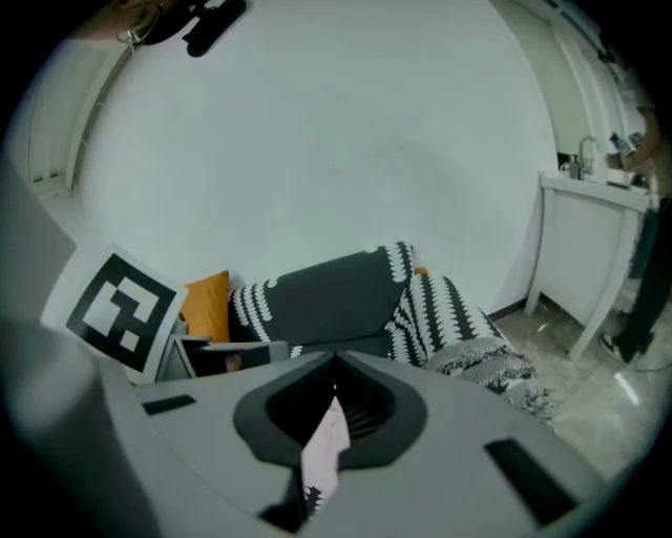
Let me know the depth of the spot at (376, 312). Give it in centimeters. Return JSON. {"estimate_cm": 52.9}
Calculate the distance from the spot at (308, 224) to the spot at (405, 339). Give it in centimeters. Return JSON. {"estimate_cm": 51.2}
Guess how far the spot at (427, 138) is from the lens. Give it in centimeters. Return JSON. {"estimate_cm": 37.4}
